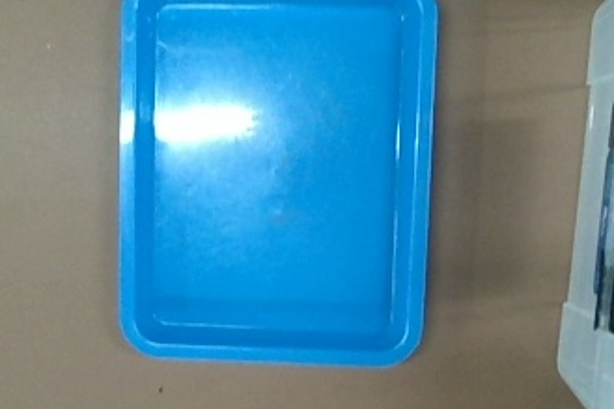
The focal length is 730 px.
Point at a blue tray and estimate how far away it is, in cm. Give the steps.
Location: (279, 88)
Endpoints: (121, 161), (428, 170)
Apparent size = sqrt((428 - 121)^2 + (170 - 161)^2) = 307 px
Physical size ≈ 26.2 cm
Depth = focal length * physical size / apparent size = 730 * 26.2 / 307 = 62.3 cm
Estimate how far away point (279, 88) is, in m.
0.631
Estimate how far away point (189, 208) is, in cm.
64.5
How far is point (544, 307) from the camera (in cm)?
64.1
